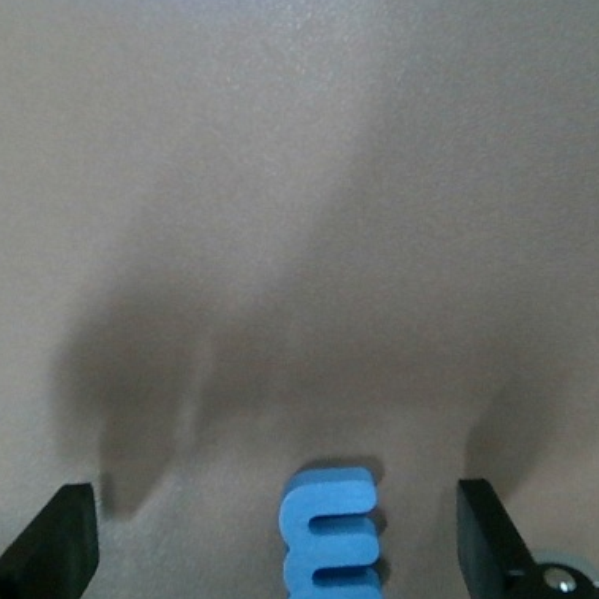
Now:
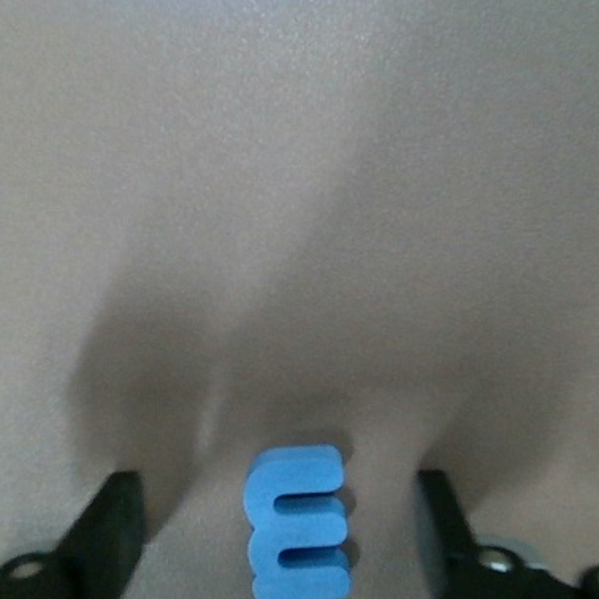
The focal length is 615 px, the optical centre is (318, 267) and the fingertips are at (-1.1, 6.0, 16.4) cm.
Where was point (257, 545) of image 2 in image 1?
[292, 565]
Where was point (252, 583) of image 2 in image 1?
out of view
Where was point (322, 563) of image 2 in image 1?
[354, 582]
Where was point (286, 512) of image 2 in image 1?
[320, 533]
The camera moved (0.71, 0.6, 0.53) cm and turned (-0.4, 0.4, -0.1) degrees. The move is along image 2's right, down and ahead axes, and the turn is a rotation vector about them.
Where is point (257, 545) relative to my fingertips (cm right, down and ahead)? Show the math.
Match in image 1: (292, 565)
Lens distortion: small
With the camera's turn undone = (292, 565) rotated by (0.4, -0.4, 0.1) degrees = (287, 560)
Shift in x = 287 − 257 = 30 px
Pixels from centre = 287 − 318 = -31 px
Depth = (focal length × move right − pixels from centre × move ahead) ÷ shift = (615 × 0.71 − (-31) × 0.53) ÷ 30 = (436.65 − (-16.43)) ÷ 30 = 453.08 ÷ 30 = 15.1 cm
Right of the camera = (x − centre x) × depth ÷ focal length = (257 − 318) × 15.1 ÷ 615 = -1.5 cm
Down from the camera = (y − centre y) × depth ÷ focal length = (545 − 267) × 15.1 ÷ 615 = 6.8 cm
Offset = (right, down, depth) − fingertips = (-1.5, 6.8, 15.1) − (-1.1, 6.0, 16.4) = (-0.4, 0.8, -1.3) cm
Between the fingers? yes
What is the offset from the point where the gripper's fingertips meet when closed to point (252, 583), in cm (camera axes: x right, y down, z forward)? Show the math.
Match in image 1: out of view, so can't triangulate
Depth ≈ 14.4 cm
Right of the camera = (x − centre x) × depth ÷ focal length = (252 − 318) × 14.4 ÷ 615 = -1.5 cm
Down from the camera = (y − centre y) × depth ÷ focal length = (583 − 267) × 14.4 ÷ 615 = 7.4 cm
Offset = (right, down, depth) − fingertips = (-1.5, 7.4, 14.4) − (-1.1, 6.0, 16.4) = (-0.4, 1.4, -2.0) cm
Between the fingers? maybe
